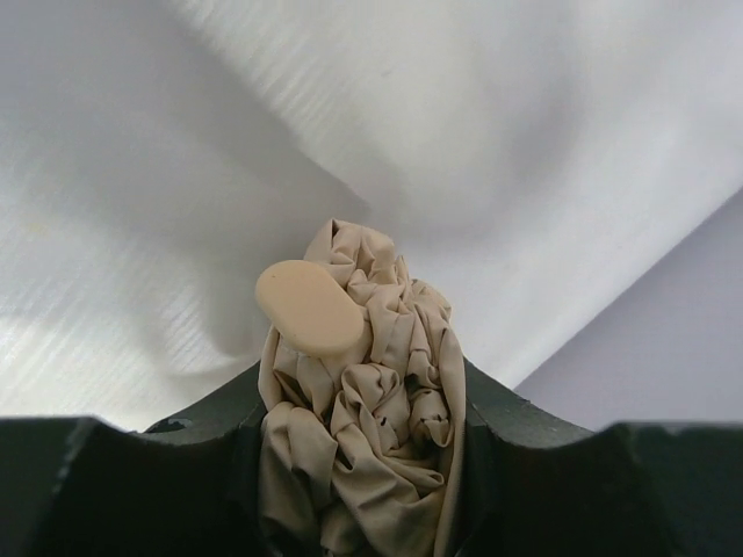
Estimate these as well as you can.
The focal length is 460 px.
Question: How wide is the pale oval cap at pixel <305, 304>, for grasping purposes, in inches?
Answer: 0.6 in.

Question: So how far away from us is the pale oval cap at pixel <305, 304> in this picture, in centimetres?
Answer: 8.9 cm.

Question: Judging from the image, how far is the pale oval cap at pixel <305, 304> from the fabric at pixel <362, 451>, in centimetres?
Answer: 2.9 cm.

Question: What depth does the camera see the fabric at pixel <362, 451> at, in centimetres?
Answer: 8.2 cm.

